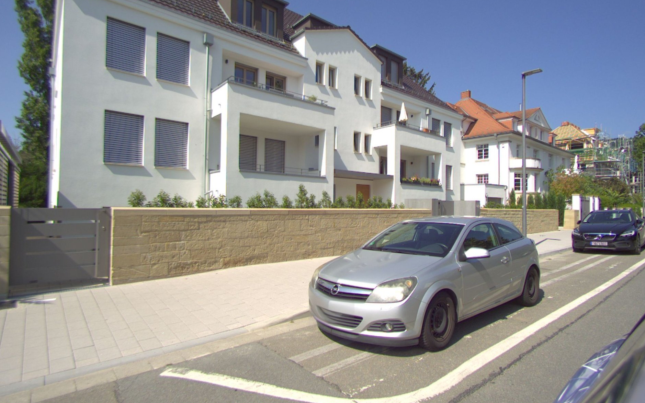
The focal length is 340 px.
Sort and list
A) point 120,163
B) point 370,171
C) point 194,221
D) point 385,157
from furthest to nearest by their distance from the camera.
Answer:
point 385,157 > point 370,171 > point 120,163 > point 194,221

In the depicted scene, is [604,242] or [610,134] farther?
[610,134]

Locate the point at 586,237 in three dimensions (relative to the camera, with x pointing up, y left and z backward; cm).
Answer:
(-117, -904, -1177)

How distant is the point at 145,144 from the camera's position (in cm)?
1163

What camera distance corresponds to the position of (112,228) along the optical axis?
6.01 m

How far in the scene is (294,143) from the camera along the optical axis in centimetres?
1626

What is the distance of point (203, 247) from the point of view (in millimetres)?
6989

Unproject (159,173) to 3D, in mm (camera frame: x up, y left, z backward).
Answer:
(941, 5737, -11954)

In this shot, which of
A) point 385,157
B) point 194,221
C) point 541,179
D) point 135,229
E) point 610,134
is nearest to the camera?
point 135,229

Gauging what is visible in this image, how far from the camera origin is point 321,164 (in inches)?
592

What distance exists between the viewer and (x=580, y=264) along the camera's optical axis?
9.35 metres

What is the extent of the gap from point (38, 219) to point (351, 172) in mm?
12120

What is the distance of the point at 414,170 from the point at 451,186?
13.3ft

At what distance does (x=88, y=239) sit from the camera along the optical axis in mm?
5859

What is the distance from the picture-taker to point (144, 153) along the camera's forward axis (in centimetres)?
1163

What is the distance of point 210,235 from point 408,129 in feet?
46.9

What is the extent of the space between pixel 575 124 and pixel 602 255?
187 ft

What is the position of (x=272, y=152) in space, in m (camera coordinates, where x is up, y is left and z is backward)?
(2.14, 2.31, -15.61)

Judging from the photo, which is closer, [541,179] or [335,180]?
[335,180]

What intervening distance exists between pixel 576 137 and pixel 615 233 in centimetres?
5146

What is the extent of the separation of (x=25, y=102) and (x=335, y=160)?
103 feet

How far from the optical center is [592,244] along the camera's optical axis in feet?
38.3

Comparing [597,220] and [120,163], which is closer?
[120,163]
